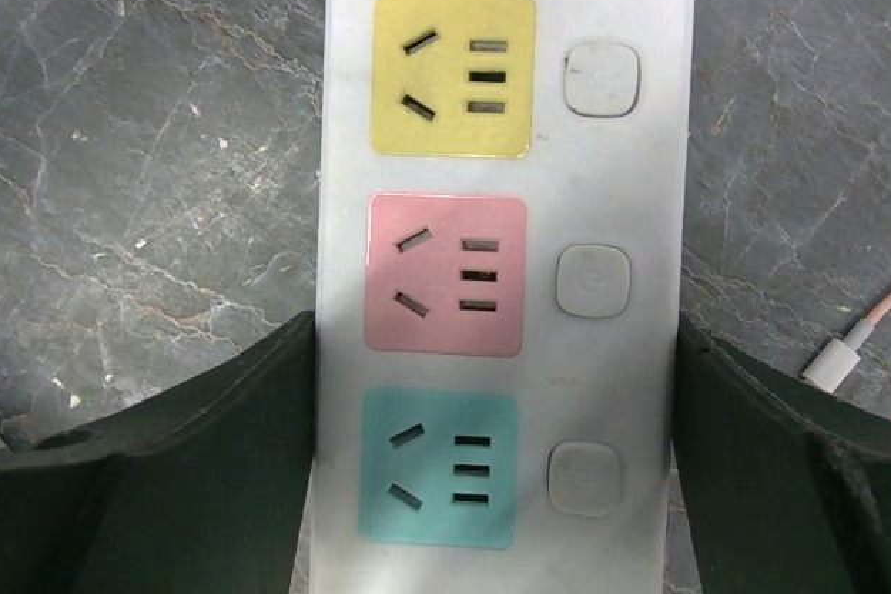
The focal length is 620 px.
Q: If the image were displayed upside down on a monitor, which of the teal outlet seen at column 441, row 436 or the yellow outlet seen at column 454, row 63 would a viewer see further down the screen?
A: the yellow outlet
Q: Taking the top-left corner as the origin, which would have the maximum y pixel coordinate, the pink outlet seen at column 445, row 277 or the white adapter seen at column 508, row 13?
A: the pink outlet
